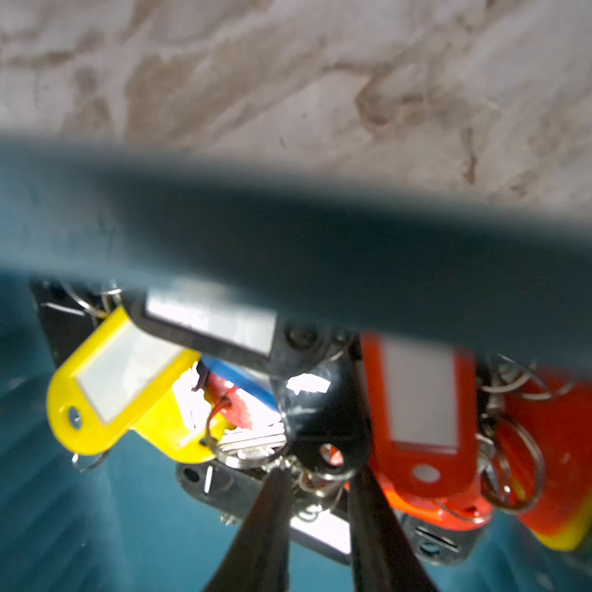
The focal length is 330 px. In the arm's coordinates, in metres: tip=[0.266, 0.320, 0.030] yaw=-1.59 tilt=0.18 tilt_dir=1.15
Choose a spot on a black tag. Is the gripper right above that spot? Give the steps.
Black tag: at (329, 451)
Spot straight below the gripper: (323, 484)
Gap right in the image: about 0.003 m
Gap up in the image: about 0.020 m
Image right, in the arm's axes = (cos(yaw), sin(yaw)) = (cos(-1.59), sin(-1.59)) = (-0.019, -1.000)
Image up, in the arm's axes = (-sin(yaw), cos(yaw)) = (1.000, -0.019)
Move = gap right * image right + gap up * image up = 0.003 * (-0.019, -1.000) + 0.020 * (1.000, -0.019) = (0.020, -0.003) m
Goal = tip + move = (0.266, 0.320) + (0.020, -0.003) = (0.286, 0.317) m
Length of the move = sqrt(0.020^2 + (-0.003)^2) = 0.02022 m
Lined up (within 0.02 m)? 0.02022 >= 0.02, so no
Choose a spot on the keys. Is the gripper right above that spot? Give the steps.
Keys: at (418, 425)
Spot straight below the gripper: (323, 484)
Gap right in the image: about 0.022 m
Gap up in the image: about 0.032 m
Image right, in the arm's axes = (cos(yaw), sin(yaw)) = (cos(-1.59), sin(-1.59)) = (-0.019, -1.000)
Image up, in the arm's axes = (-sin(yaw), cos(yaw)) = (1.000, -0.019)
Move = gap right * image right + gap up * image up = 0.022 * (-0.019, -1.000) + 0.032 * (1.000, -0.019) = (0.032, -0.023) m
Goal = tip + move = (0.266, 0.320) + (0.032, -0.023) = (0.298, 0.297) m
Length of the move = sqrt(0.032^2 + (-0.023)^2) = 0.039 m
Lined up (within 0.02 m)? 0.039 >= 0.02, so no
